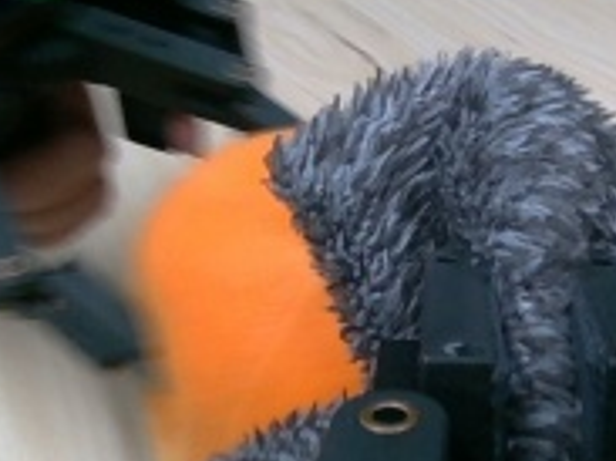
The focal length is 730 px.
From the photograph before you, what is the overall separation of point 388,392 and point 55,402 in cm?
22.8

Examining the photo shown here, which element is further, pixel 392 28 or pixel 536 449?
pixel 392 28

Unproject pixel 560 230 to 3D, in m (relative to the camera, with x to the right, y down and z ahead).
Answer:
(0.035, 0.000, 0.096)

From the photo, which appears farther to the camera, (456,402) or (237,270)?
(237,270)

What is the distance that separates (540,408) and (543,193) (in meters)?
0.035

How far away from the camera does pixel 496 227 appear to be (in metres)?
0.099

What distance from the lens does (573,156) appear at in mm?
110

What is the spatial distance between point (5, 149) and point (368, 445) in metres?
0.187

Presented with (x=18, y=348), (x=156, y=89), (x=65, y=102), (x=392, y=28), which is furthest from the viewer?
(x=392, y=28)

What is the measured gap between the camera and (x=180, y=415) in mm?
143

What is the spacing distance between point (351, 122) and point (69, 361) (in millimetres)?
196

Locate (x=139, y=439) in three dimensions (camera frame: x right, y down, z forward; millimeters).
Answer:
(-54, 69, 255)

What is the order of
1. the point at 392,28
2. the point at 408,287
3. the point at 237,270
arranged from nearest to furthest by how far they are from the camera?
the point at 408,287 < the point at 237,270 < the point at 392,28

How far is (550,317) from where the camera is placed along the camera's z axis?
0.283 ft

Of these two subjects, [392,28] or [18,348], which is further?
[392,28]

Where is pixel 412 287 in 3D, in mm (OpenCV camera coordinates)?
(15, 8, 104)

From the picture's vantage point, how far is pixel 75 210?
250 mm

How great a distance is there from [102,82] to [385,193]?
0.372 ft

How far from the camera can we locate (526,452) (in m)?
0.078

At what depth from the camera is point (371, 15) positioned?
1.572 feet

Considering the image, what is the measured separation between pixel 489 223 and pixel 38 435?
0.212m

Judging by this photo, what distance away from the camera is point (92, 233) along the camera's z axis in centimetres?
34.7

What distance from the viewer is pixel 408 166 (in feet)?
0.390
